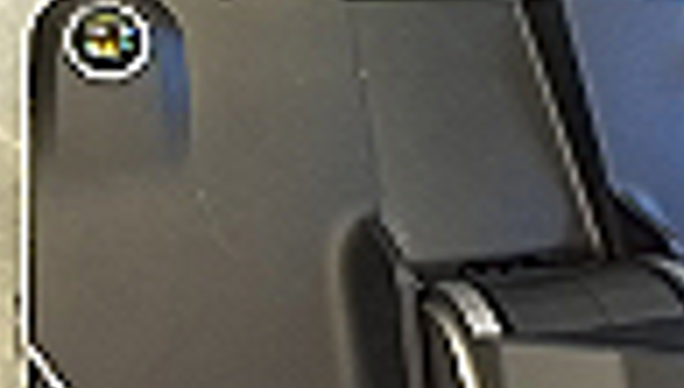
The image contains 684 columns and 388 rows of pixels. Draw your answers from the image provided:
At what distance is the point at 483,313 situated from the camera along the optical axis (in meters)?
0.359

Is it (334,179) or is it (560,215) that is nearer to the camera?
(334,179)

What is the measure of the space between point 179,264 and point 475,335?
7.56 inches

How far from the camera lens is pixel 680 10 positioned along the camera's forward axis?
560 mm

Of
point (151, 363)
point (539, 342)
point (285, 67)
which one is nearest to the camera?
point (539, 342)

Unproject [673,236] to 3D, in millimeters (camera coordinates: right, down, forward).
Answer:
(260, 33, 497)

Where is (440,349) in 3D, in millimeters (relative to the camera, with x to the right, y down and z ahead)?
(57, 89, 370)

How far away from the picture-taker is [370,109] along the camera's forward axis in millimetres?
505

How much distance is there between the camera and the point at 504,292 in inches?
14.70

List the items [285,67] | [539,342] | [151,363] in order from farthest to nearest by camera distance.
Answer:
[285,67], [151,363], [539,342]

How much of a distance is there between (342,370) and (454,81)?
257 mm

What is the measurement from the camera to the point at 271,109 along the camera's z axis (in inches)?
17.78

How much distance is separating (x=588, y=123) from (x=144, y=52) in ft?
1.134

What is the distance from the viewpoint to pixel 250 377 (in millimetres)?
408

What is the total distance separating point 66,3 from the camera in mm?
432

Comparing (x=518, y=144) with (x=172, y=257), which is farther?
(x=518, y=144)

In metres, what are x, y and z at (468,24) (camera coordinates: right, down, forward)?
(0.113, -0.151, 0.559)

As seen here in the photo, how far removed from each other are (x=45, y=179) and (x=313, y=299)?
187 millimetres

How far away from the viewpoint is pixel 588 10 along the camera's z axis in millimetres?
536

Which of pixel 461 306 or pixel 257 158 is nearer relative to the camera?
pixel 461 306

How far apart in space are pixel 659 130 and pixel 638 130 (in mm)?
21

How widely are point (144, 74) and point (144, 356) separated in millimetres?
184

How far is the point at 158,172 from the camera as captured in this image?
1.400 feet
